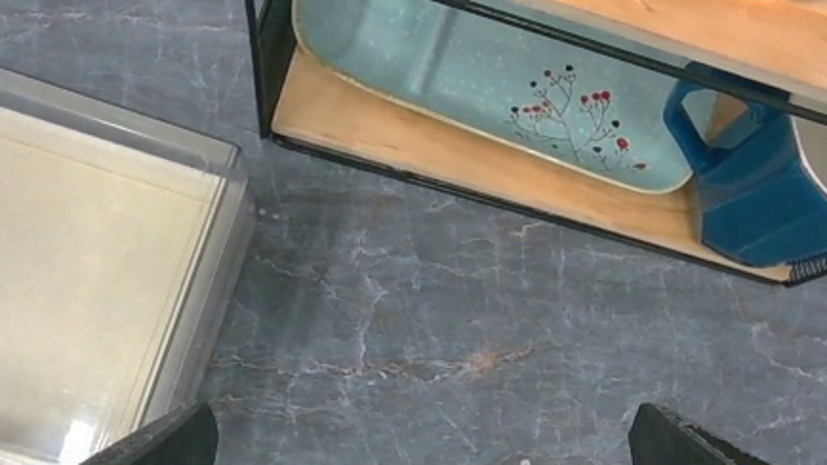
For moving the teal plate at (584,109) to the blue mug at (791,189), state the direction in the image: up or down.
[1] up
[2] down
[2] down
Given that the teal plate at (584,109) won't move, must the blue mug at (791,189) go left or right to reach it?
[1] right
[2] left
[2] left
